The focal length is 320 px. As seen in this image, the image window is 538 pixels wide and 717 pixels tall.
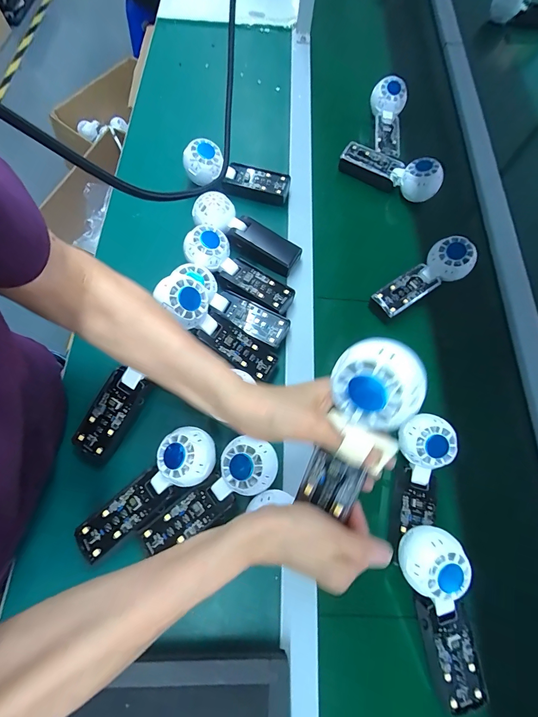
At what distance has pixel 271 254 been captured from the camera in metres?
0.470

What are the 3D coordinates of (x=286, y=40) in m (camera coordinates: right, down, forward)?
(0.040, -0.722, 0.730)

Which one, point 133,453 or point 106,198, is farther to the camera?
point 106,198

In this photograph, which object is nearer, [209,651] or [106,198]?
[209,651]

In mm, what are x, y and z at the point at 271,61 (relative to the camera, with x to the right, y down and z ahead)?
(7, -658, 712)

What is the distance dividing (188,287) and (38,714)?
34.0cm

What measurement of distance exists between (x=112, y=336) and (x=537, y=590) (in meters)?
0.899

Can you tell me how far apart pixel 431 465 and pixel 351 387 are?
0.226 metres

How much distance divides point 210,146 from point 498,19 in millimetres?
819

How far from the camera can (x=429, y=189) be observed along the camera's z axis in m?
0.529

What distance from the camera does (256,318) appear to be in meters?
0.437

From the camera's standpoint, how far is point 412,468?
0.387 metres

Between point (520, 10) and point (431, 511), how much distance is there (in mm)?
1103

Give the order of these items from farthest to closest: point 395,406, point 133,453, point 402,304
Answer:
1. point 402,304
2. point 133,453
3. point 395,406

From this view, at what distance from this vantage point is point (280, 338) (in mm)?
436

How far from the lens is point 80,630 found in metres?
0.207

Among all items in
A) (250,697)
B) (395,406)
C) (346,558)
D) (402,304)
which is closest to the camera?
(395,406)

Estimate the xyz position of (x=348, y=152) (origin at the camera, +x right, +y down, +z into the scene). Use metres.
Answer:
(0.139, -0.362, 0.567)

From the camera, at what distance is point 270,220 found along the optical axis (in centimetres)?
55.2

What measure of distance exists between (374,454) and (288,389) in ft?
0.268

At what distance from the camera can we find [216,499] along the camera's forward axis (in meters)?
0.364

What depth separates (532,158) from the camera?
73.5 cm

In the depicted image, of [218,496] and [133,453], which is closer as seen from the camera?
[218,496]
